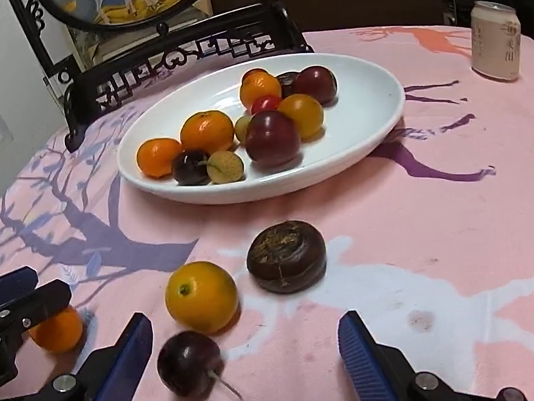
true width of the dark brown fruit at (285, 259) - 4.0 centimeters
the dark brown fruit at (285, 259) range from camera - 15.6 centimeters
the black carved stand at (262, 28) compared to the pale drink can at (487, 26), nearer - the pale drink can
